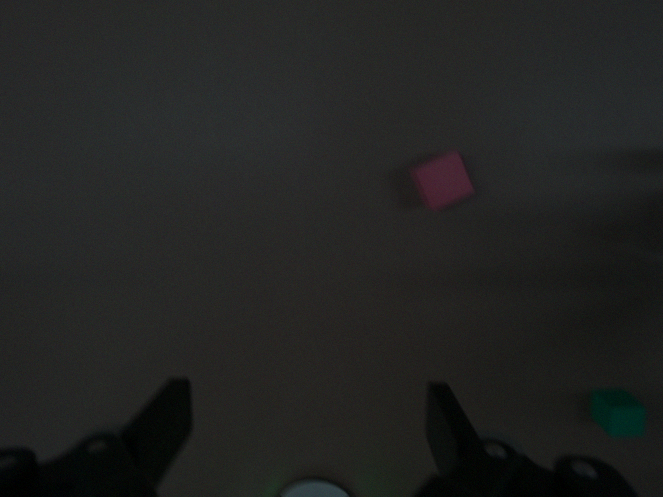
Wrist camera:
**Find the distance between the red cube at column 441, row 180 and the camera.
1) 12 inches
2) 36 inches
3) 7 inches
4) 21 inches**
4) 21 inches

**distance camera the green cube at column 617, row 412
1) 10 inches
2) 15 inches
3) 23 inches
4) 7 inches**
3) 23 inches

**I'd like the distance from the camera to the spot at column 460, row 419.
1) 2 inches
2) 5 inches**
2) 5 inches

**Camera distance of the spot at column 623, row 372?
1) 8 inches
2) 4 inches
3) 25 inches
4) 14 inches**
3) 25 inches

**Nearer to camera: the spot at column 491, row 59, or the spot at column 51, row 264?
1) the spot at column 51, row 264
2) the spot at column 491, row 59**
2) the spot at column 491, row 59

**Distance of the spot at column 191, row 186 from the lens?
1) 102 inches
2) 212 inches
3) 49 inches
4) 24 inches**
4) 24 inches

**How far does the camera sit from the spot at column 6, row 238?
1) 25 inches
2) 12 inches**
1) 25 inches

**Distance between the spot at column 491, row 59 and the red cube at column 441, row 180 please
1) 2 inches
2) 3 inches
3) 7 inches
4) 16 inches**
3) 7 inches

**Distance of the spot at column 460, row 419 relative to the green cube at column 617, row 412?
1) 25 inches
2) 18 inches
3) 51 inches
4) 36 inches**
1) 25 inches

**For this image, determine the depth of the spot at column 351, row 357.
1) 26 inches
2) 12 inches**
1) 26 inches

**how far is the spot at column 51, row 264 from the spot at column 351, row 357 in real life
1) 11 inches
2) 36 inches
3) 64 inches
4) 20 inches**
4) 20 inches

